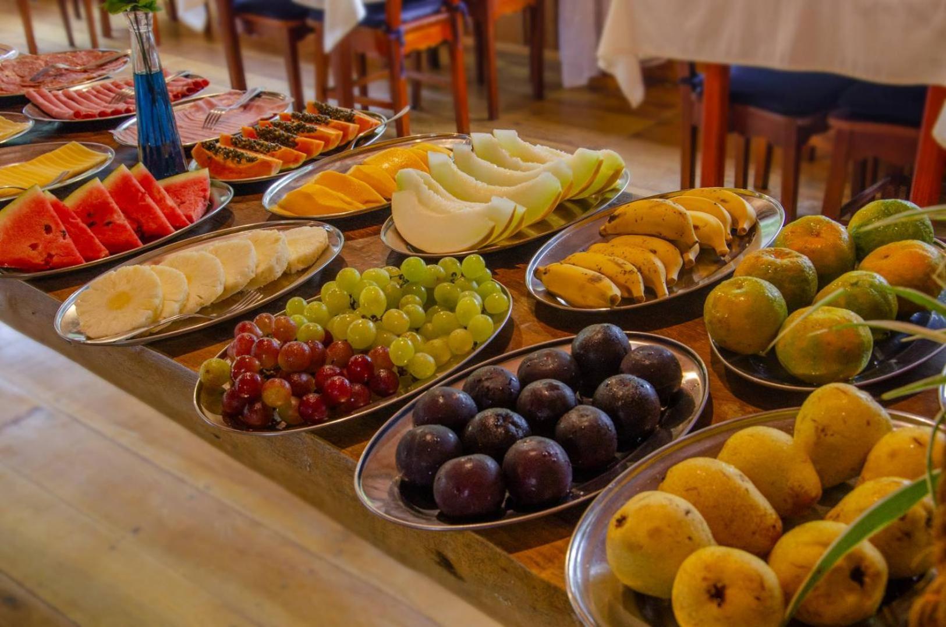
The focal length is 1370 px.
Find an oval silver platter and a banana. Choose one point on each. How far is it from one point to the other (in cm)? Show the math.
Oval silver platter: at (582, 490), depth ≈ 127.5 cm
Banana: at (651, 220), depth ≈ 161.2 cm
Offset across the image ≈ 29.3 cm
Depth offset = 161.2 - 127.5 = 33.7 cm
Straight-line distance = √(offset across the image² + depth offset²) = √(29.3² + 33.7²) = 44.7 cm
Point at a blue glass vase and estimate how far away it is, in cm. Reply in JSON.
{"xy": [153, 102], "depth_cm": 192.6}
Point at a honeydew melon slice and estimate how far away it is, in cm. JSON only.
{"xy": [482, 192], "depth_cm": 176.5}
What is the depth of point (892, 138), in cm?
258.3
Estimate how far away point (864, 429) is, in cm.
119.6
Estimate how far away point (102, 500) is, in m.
2.352
